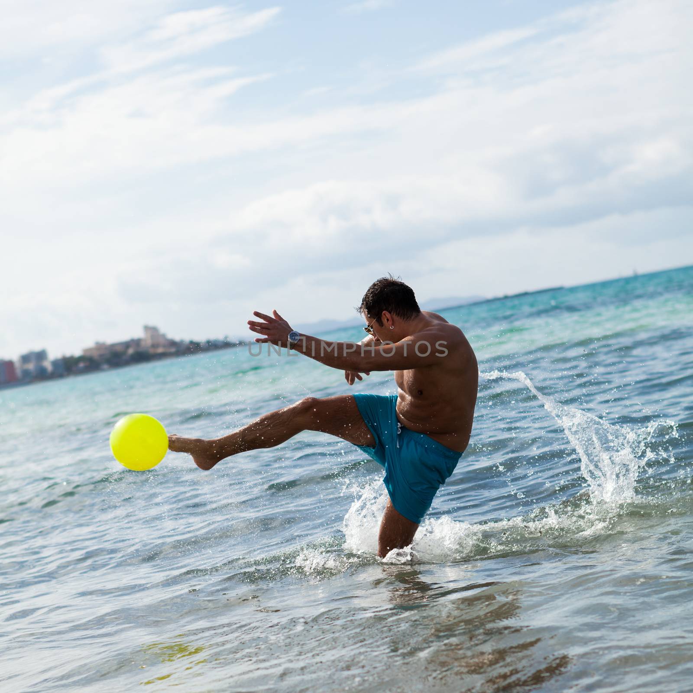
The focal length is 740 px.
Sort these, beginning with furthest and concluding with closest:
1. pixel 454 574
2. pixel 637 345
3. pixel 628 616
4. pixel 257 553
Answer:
1. pixel 637 345
2. pixel 257 553
3. pixel 454 574
4. pixel 628 616

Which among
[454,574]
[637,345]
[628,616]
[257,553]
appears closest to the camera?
[628,616]

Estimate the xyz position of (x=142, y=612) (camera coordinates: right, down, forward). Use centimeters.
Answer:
(-145, 189, 527)

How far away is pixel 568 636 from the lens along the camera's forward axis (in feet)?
11.8

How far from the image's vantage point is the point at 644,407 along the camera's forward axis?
9.11 m

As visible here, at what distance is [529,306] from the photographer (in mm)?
50844

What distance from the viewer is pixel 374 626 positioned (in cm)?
418

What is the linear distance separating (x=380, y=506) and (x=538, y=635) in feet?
9.80

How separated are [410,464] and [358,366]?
108 centimetres

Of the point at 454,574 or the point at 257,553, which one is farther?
the point at 257,553

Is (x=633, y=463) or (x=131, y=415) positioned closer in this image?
(x=131, y=415)

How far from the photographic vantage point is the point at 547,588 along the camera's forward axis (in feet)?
14.2

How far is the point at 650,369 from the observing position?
39.0 ft

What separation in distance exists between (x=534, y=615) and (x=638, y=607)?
0.53 m

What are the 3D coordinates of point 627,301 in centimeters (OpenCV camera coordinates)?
(1362, -217, 3597)

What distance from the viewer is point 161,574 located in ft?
20.2

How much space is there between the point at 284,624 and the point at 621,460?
387 cm

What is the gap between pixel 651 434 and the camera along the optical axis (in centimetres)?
774

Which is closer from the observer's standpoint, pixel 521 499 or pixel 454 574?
pixel 454 574

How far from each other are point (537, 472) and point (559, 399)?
3.63 meters

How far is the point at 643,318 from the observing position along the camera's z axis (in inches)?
920

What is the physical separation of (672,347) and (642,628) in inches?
465

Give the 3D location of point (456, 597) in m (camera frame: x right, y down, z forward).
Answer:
(0.66, 1.50, 4.45)
